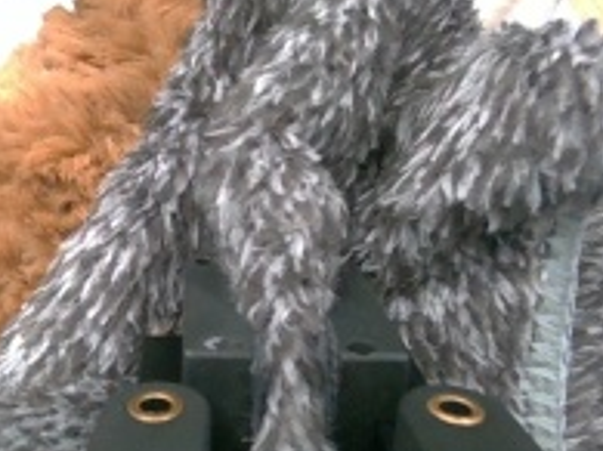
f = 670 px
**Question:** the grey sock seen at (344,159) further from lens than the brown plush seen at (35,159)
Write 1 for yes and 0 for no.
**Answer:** 0

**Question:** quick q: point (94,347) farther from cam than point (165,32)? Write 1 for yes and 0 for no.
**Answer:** 0

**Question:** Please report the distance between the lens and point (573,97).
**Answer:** The camera is separated from point (573,97) by 9.7 centimeters.

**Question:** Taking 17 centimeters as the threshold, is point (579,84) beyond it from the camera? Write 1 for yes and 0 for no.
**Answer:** 0

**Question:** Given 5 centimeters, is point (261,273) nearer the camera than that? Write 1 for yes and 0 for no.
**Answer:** 0

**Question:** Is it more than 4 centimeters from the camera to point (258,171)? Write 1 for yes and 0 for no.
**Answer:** 1

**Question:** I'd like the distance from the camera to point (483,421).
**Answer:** From the viewpoint of this photo, point (483,421) is 7.2 centimeters away.

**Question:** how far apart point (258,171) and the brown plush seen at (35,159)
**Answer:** The distance of point (258,171) from the brown plush seen at (35,159) is about 7.1 centimeters.

